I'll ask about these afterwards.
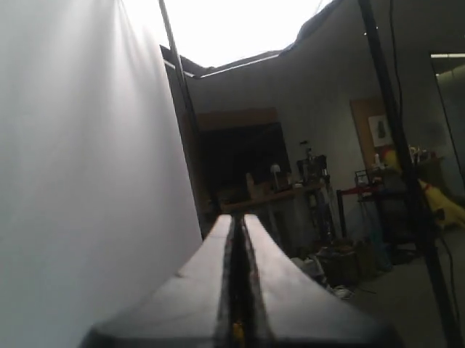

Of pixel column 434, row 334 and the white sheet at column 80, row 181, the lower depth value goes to the white sheet at column 80, row 181.
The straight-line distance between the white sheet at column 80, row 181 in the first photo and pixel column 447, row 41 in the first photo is 486cm.
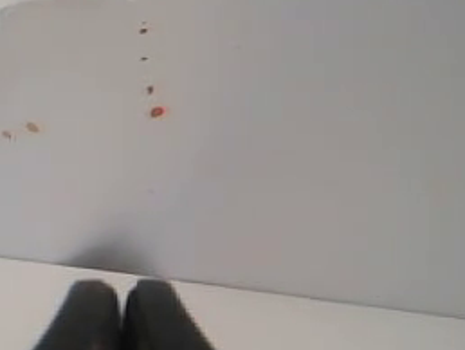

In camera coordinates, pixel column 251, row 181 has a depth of 60cm.
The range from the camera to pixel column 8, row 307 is 64cm.
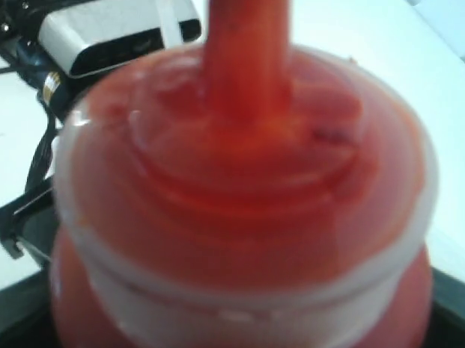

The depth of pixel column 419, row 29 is 57cm.
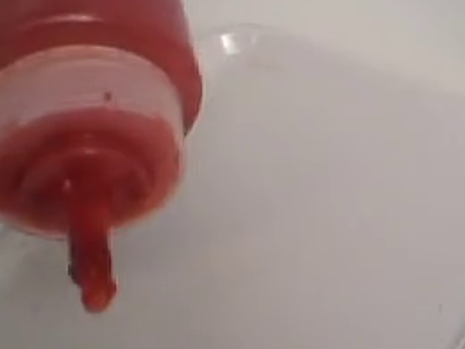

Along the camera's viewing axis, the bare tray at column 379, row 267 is 35cm out.
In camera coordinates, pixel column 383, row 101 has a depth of 40cm.
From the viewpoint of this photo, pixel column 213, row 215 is 37cm away.
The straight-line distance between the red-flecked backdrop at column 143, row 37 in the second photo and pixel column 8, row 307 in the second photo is 23cm.
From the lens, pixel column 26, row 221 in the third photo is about 18cm away.
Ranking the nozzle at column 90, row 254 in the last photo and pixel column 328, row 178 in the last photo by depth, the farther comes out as pixel column 328, row 178 in the last photo.
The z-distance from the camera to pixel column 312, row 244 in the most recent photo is 35cm.
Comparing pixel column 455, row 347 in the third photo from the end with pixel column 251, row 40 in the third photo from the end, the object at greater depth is pixel column 455, row 347 in the third photo from the end.
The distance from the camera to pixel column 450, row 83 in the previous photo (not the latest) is 49cm.
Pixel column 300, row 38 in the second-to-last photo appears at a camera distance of 57cm.
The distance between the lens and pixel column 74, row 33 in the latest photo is 19cm.
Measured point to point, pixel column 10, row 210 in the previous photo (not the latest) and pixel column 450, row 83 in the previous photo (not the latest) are 52cm apart.
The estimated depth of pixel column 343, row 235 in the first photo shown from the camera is 406cm.
